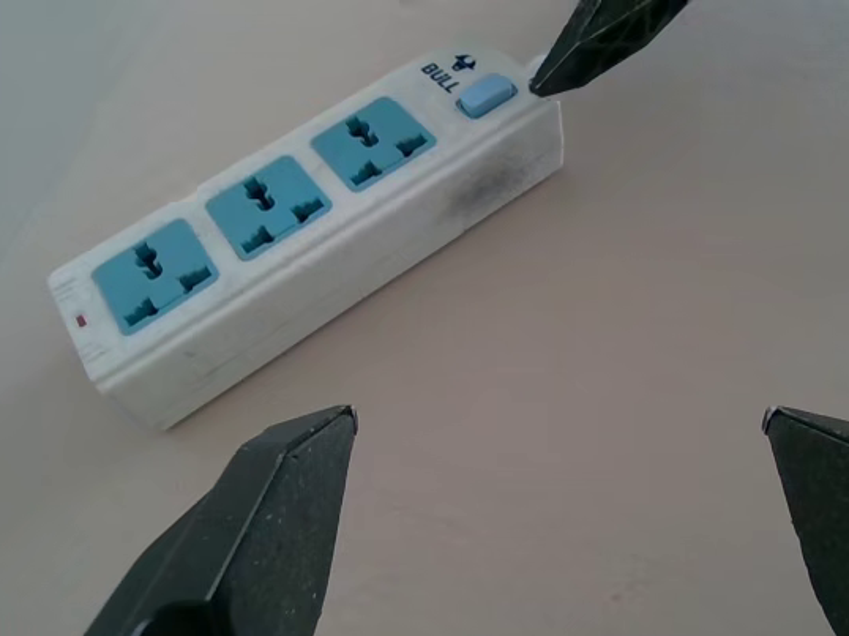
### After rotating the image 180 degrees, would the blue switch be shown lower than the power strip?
Yes.

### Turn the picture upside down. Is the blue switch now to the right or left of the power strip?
Left.

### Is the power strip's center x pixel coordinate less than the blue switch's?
Yes.

